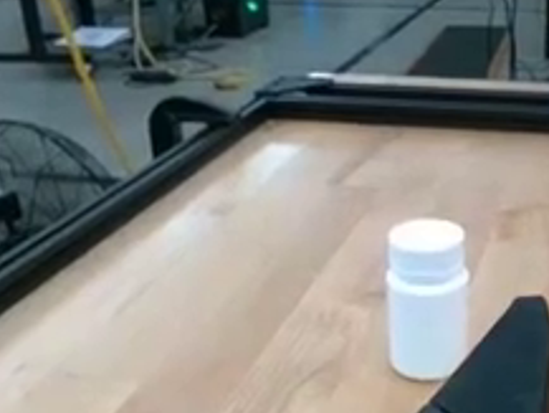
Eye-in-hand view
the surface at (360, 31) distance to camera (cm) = 439.0
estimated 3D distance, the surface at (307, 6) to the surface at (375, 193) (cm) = 472.3
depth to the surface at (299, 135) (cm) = 76.7
